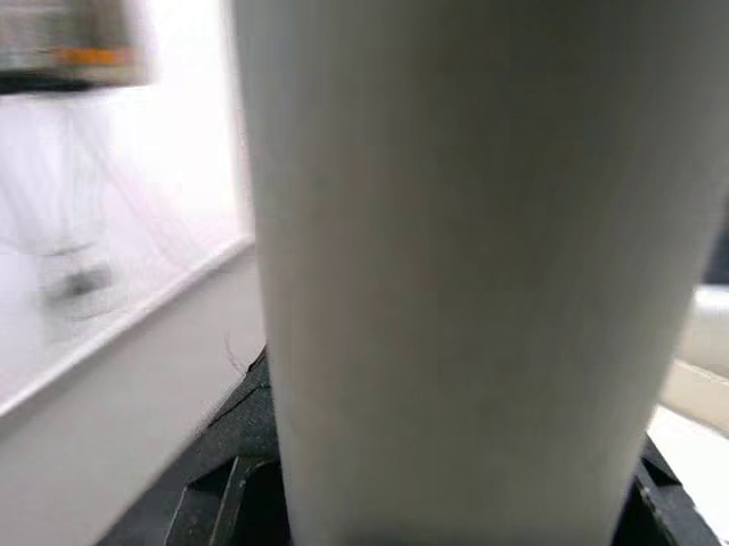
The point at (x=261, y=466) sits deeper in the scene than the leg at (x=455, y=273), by two centimetres.
